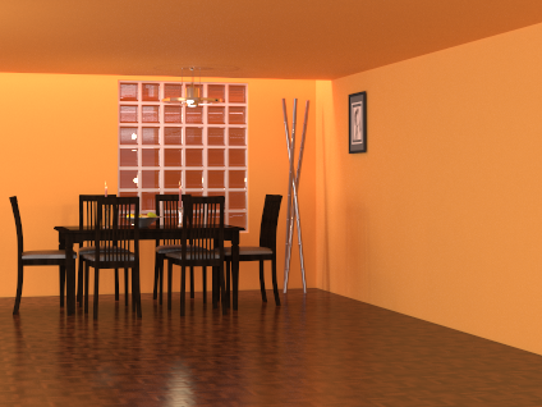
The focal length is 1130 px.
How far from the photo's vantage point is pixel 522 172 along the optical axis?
603 cm

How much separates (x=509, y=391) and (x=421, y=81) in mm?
2946

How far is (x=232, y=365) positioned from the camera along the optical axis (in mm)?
5594

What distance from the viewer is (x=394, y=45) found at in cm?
678

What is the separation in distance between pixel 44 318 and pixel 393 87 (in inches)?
111

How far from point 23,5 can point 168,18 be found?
75 centimetres

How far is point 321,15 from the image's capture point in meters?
5.57

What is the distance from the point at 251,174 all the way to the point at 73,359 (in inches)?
151

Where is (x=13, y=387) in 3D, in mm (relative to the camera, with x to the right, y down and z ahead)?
(-1127, 801, 5044)

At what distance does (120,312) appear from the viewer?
25.7ft

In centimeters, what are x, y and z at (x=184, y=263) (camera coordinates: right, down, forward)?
(-58, 40, 766)

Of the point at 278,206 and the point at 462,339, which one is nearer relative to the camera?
the point at 462,339

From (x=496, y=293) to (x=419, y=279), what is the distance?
3.64 ft

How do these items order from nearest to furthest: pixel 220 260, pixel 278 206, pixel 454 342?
pixel 454 342 → pixel 220 260 → pixel 278 206

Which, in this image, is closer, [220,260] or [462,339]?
[462,339]

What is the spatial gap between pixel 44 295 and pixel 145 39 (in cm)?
321

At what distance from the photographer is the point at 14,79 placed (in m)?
8.92

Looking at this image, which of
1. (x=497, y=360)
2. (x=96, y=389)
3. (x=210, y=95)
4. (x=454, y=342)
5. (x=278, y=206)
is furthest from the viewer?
(x=210, y=95)

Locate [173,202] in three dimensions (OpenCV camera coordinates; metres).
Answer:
(-0.75, -0.01, 8.77)

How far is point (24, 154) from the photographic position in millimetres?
8950

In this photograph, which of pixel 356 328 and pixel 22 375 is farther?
pixel 356 328

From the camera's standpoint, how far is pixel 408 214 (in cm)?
759

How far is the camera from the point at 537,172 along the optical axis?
586 cm
